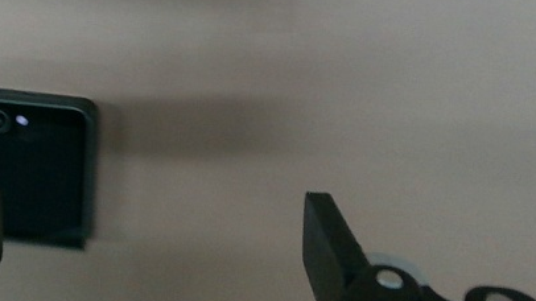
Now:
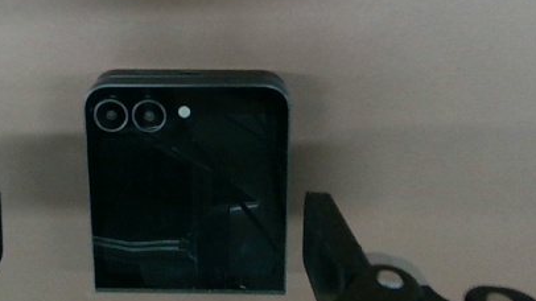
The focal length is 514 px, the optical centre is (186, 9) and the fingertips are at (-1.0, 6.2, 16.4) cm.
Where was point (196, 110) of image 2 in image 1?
[29, 119]
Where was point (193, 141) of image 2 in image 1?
[22, 140]
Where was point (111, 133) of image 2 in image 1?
out of view
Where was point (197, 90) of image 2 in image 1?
[26, 106]
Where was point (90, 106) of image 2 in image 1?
out of view
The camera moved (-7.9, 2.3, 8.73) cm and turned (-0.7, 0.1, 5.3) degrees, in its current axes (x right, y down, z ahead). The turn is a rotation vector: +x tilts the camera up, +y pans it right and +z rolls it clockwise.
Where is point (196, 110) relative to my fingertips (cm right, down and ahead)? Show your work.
Match in image 1: (29, 119)
Lens distortion: small
Corrected for the turn = (29, 119) rotated by (0.7, -0.1, -5.3) degrees = (39, 127)
Parallax in x = 39 − 196 = -157 px
Pixels from centre = 39 − 186 = -147 px
Depth = (focal length × move right − pixels from centre × move ahead) / parallax = (514 × (-7.9) − (-147) × 8.73) / (-157) = (-4060.6 − (-1283.31)) / (-157) = -2777.29 / (-157) = 17.7 cm
Right of the camera = (x − centre x) × depth / focal length = (196 − 186) × 17.7 / 514 = 0.3 cm
Down from the camera = (y − centre y) × depth / focal length = (110 − 9) × 17.7 / 514 = 3.5 cm
From the fingertips = (right, down, depth) − fingertips = (0.3, 3.5, 17.7) − (-1.0, 6.2, 16.4) = (1.3, -2.7, 1.3) cm
Would closing now pinch that exact spot? no
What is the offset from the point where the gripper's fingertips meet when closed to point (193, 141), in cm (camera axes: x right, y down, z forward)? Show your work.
Match in image 1: (22, 140)
Lens distortion: small
Corrected for the turn = (22, 140) rotated by (0.7, -0.1, -5.3) degrees = (34, 148)
Parallax in x = 34 − 193 = -159 px
Pixels from centre = 34 − 186 = -152 px
Depth = (focal length × move right − pixels from centre × move ahead) / parallax = (514 × (-7.9) − (-152) × 8.73) / (-159) = (-4060.6 − (-1326.96)) / (-159) = -2733.64 / (-159) = 17.2 cm
Right of the camera = (x − centre x) × depth / focal length = (193 − 186) × 17.2 / 514 = 0.2 cm
Down from the camera = (y − centre y) × depth / focal length = (141 − 9) × 17.2 / 514 = 4.4 cm
From the fingertips = (right, down, depth) − fingertips = (0.2, 4.4, 17.2) − (-1.0, 6.2, 16.4) = (1.2, -1.8, 0.8) cm
Would closing now pinch that exact spot? maybe
